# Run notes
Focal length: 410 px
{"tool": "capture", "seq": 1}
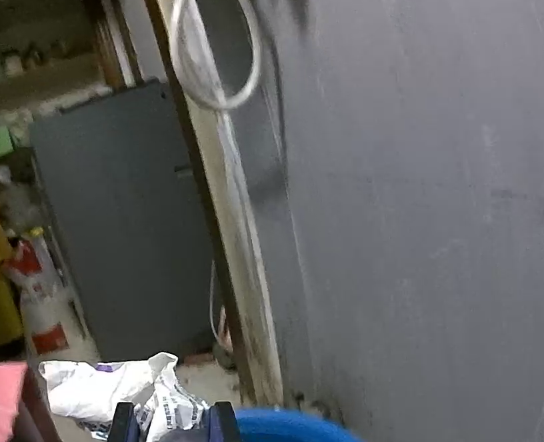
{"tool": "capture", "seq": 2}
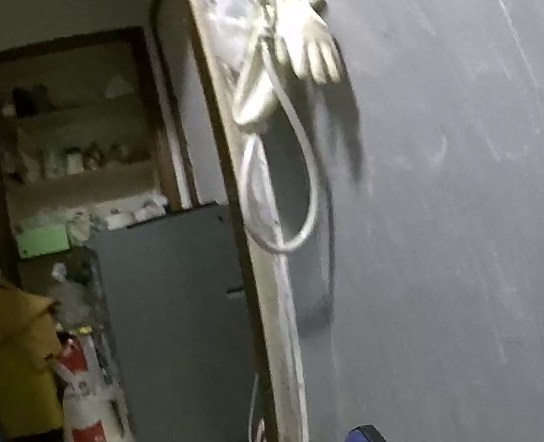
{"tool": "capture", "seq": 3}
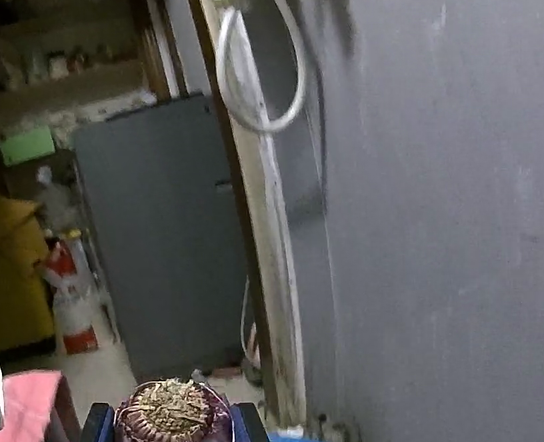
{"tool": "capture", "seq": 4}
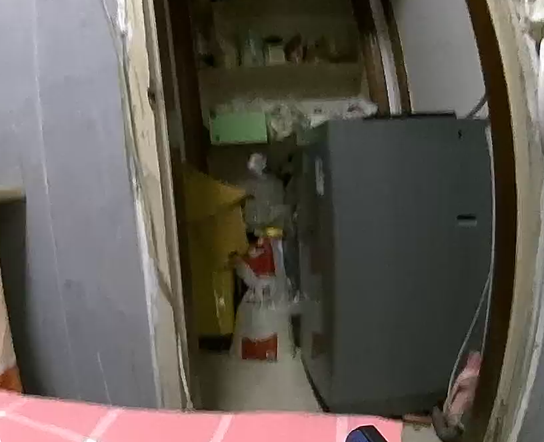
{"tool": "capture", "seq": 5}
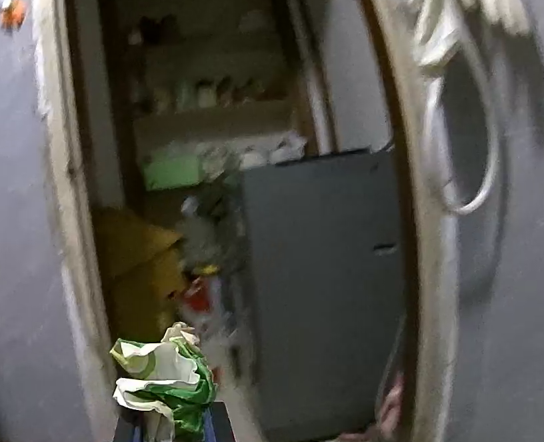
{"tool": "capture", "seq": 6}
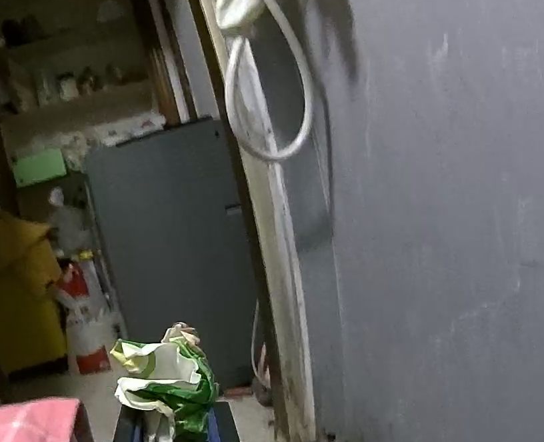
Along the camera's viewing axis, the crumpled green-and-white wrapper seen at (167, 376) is 11.2 cm out.
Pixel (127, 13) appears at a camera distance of 190.0 cm.
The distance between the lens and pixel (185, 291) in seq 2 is 118.6 cm.
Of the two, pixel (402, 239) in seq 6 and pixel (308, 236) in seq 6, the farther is pixel (308, 236) in seq 6.
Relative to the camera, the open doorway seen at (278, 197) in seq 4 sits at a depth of 163.1 cm.
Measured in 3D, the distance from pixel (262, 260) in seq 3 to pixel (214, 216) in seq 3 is 35.1 cm.
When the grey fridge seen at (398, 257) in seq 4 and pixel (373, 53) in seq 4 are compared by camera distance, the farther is pixel (373, 53) in seq 4.
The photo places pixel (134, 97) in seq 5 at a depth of 192.2 cm.
